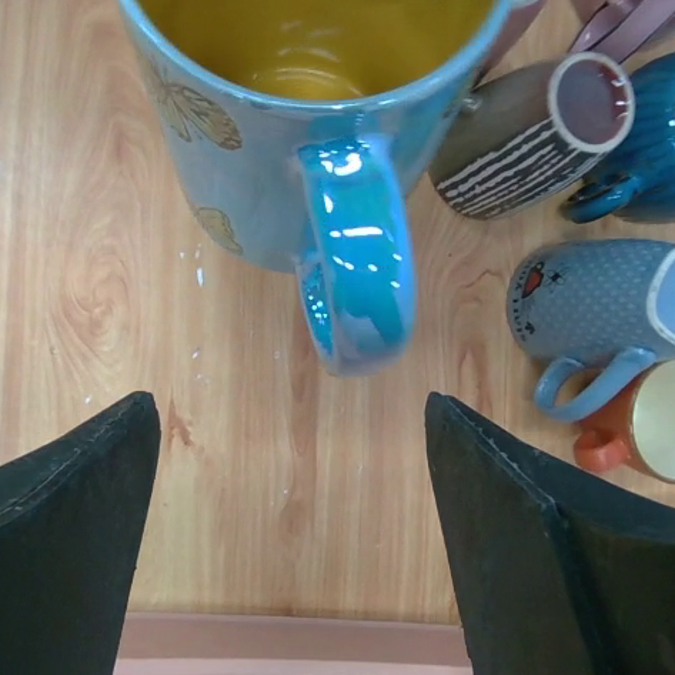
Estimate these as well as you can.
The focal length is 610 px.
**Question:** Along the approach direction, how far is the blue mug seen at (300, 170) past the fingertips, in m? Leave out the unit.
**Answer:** 0.024

